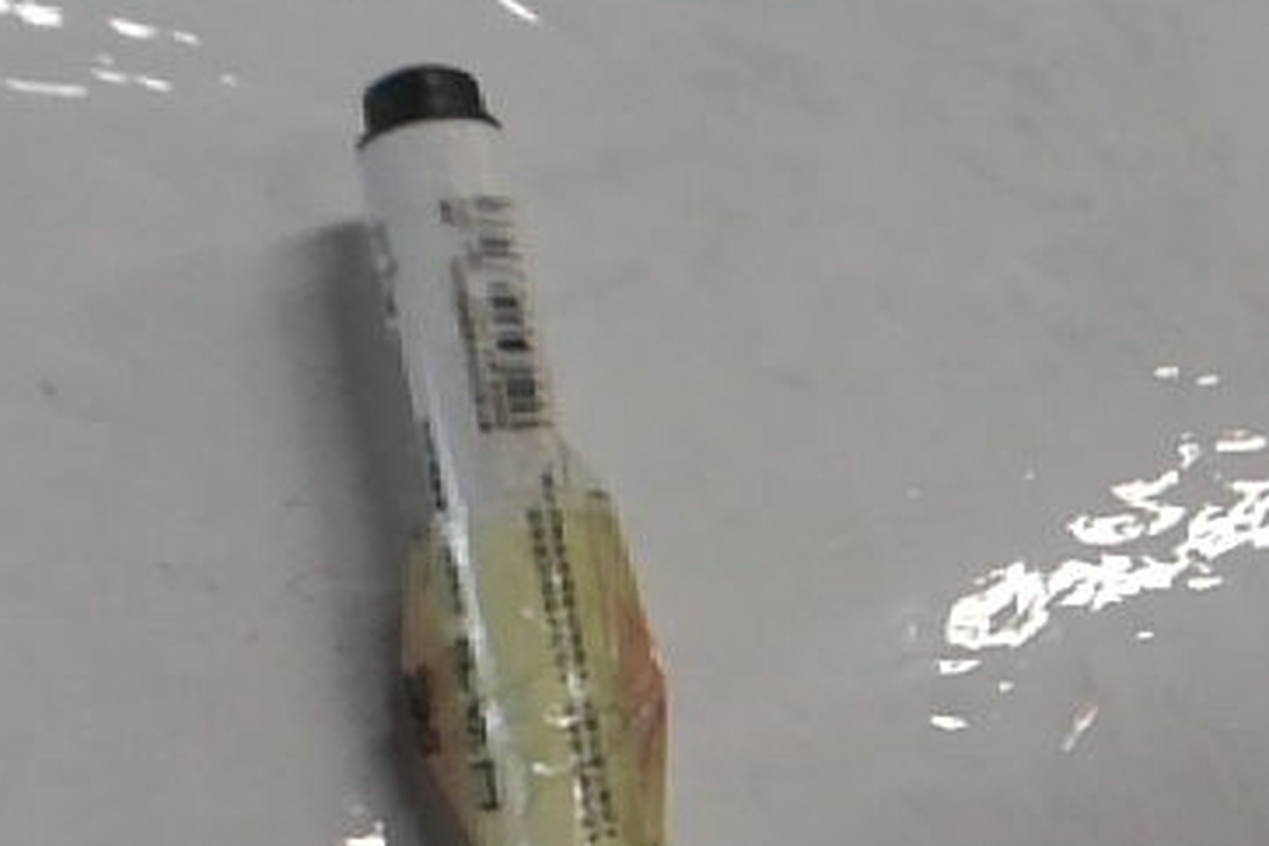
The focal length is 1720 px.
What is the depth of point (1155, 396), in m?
0.242
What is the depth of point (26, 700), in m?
0.178
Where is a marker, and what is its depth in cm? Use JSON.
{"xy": [533, 672], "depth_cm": 17.6}
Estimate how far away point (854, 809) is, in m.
0.217
